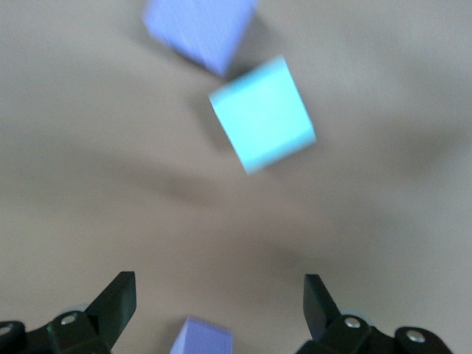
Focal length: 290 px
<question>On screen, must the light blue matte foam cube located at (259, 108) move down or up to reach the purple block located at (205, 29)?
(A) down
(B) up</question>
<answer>B</answer>
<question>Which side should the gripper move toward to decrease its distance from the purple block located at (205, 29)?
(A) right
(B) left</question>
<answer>B</answer>
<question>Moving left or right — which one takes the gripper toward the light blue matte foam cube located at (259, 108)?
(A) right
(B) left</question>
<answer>A</answer>
